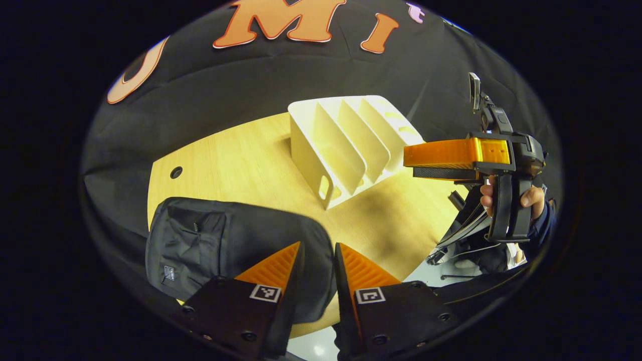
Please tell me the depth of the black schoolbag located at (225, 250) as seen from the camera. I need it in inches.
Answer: Close to 10.9 in.
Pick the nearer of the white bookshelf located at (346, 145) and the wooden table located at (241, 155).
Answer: The white bookshelf, it seems.
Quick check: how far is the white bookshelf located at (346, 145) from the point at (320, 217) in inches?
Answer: I get 8.2 in.
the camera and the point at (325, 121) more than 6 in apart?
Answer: Yep.
